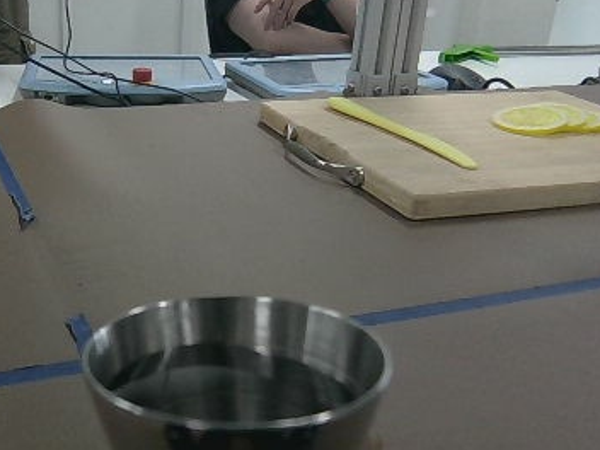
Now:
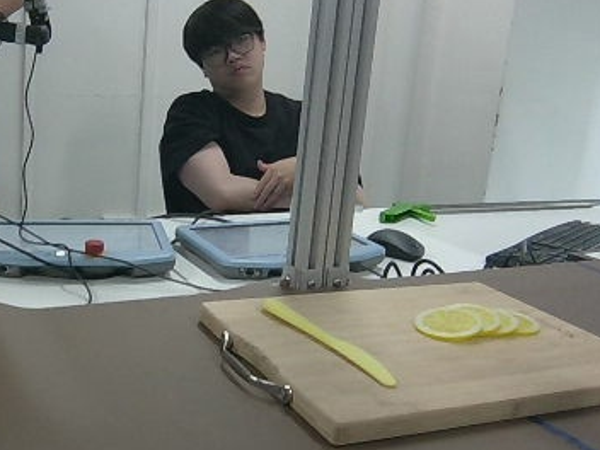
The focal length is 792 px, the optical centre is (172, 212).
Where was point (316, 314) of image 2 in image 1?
[385, 112]
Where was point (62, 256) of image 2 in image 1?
[109, 84]
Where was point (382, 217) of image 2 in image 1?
[442, 57]
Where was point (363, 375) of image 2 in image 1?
[441, 159]
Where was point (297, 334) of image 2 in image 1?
[366, 126]
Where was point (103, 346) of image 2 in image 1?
[159, 139]
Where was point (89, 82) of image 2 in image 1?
out of view
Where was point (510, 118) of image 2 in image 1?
out of view
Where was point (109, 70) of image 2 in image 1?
out of view
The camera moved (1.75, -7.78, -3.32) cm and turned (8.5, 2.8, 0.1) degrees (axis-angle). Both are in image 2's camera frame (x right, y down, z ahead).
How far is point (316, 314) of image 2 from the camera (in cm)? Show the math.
Same point in image 1: (385, 112)
Lens distortion: small
With the camera's turn undone = (385, 112) rotated by (-8.5, -2.8, -0.1) degrees = (342, 230)
Parallax in y = 230 - 314 = -84 px
Pixels from centre = 230 - 212 = 18 px
Depth = (focal length * move down - pixels from centre * move ahead) / parallax = (792 * (-7.78) - 18 * (-3.32)) / (-84) = (-6161.76 - (-59.76)) / (-84) = -6102 / (-84) = 72.6 cm
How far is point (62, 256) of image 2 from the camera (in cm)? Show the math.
Same point in image 1: (109, 84)
Lens distortion: small
With the camera's turn undone = (109, 84) rotated by (-8.5, -2.8, -0.1) degrees = (71, 202)
Parallax in y = 202 - 256 = -54 px
Pixels from centre = 202 - 212 = -10 px
Depth = (focal length * move down - pixels from centre * move ahead) / parallax = (792 * (-7.78) - (-10) * (-3.32)) / (-54) = (-6161.76 - 33.2) / (-54) = -6194.96 / (-54) = 114.7 cm
